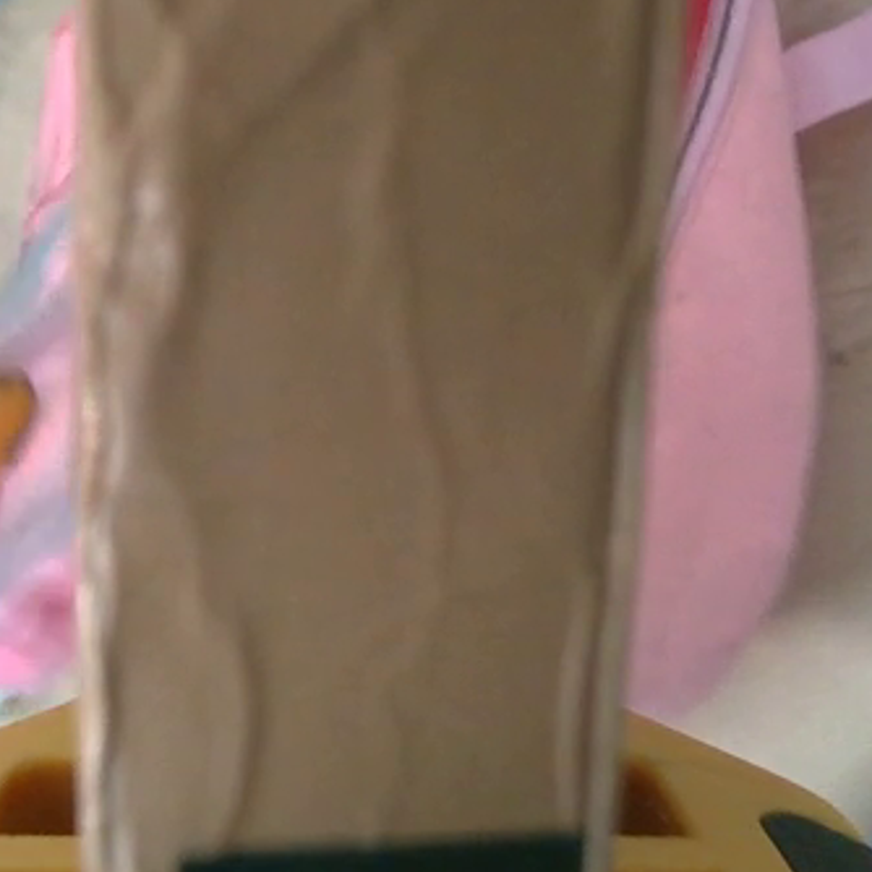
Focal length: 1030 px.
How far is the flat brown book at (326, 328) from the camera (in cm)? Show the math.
True size ≈ 2.8 cm
Endpoints: (87, 328), (648, 328)
Apparent size = 648 − 87 = 561 px
Depth = focal length × true size / apparent size = 1030 × 2.8 / 561 = 5.1 cm
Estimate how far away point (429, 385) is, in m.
0.05
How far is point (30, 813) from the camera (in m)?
0.07
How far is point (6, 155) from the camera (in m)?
0.74
